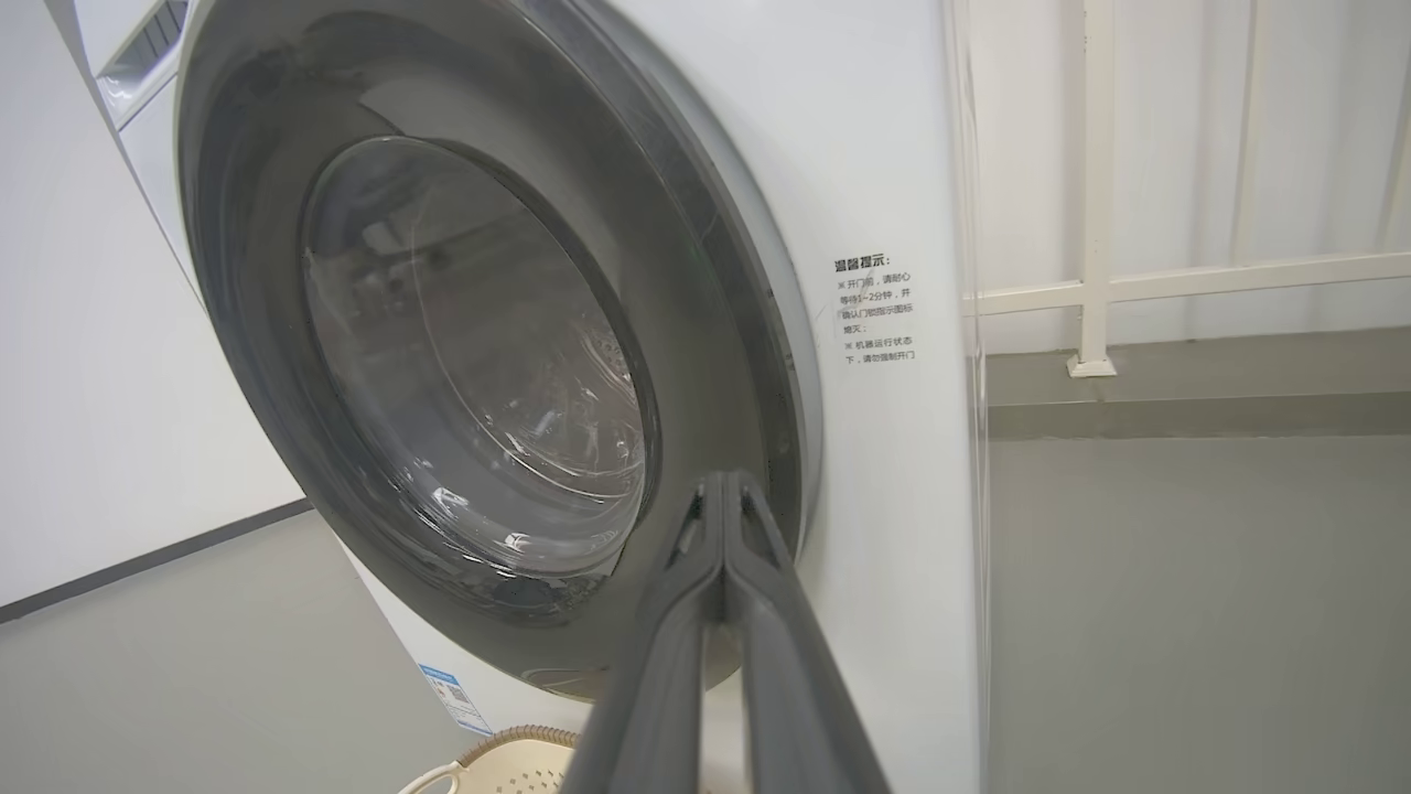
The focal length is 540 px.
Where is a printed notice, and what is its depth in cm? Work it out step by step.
Location: (874, 312)
Endpoints: (874, 254), (876, 365)
Apparent size = √((876 − 874)² + (365 − 254)²) = 111 px
Real size ≈ 4.5 cm
Distance from the camera = focal length × real size ÷ apparent size = 540 × 4.5 ÷ 111 = 21.9 cm
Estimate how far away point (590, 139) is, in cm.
18.9
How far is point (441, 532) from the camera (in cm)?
41.9
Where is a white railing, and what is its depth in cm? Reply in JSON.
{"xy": [1089, 293], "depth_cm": 85.0}
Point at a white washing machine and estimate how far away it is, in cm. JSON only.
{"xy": [570, 224], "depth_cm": 21.2}
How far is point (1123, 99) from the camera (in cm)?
77.1
